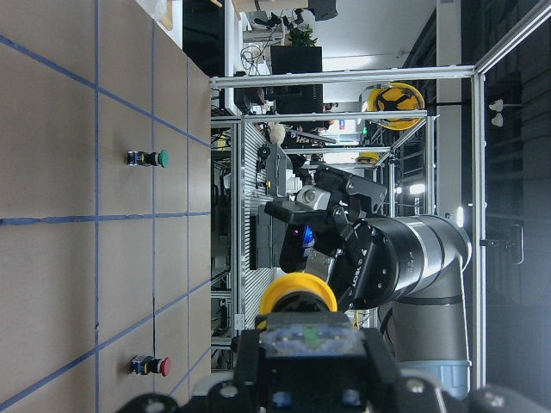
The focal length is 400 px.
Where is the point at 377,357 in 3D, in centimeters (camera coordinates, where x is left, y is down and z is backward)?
(-3.3, 4.9, -13.1)

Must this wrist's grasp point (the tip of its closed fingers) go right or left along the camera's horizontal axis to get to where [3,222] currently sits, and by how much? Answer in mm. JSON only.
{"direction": "left", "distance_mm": 373}

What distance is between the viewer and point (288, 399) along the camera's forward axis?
12.9 cm

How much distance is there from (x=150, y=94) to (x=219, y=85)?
0.532m

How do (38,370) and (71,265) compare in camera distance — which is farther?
(71,265)

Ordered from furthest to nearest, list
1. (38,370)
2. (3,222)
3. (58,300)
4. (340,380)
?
(58,300) > (38,370) > (3,222) > (340,380)

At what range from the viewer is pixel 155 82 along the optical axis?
3.231ft

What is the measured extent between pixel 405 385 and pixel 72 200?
673 millimetres

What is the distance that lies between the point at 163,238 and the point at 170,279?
0.409 feet

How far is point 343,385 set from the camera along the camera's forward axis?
129mm

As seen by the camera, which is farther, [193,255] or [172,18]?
[193,255]

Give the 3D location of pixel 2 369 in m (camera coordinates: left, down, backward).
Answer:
(0.360, 0.211, -0.517)

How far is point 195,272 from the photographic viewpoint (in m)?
1.283

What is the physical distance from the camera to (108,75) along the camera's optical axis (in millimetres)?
775

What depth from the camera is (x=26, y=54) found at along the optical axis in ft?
1.840

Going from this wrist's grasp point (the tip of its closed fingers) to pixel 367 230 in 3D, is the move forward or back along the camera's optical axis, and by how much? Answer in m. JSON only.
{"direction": "forward", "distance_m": 0.117}

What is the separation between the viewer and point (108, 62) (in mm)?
772

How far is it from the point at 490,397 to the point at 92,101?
2.530 feet

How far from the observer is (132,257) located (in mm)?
867

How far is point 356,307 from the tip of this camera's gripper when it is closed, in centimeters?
15.0

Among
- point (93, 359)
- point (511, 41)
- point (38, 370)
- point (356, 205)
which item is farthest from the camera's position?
point (511, 41)

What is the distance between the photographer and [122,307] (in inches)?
32.47

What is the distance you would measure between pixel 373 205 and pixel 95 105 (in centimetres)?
63.0

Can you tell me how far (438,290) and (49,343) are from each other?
56.4cm

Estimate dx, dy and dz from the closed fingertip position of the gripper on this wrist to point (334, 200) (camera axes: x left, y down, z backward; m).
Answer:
(-0.023, -0.062, -0.091)

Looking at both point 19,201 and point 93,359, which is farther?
point 93,359

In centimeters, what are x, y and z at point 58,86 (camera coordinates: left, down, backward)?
(34.7, -19.3, -63.0)
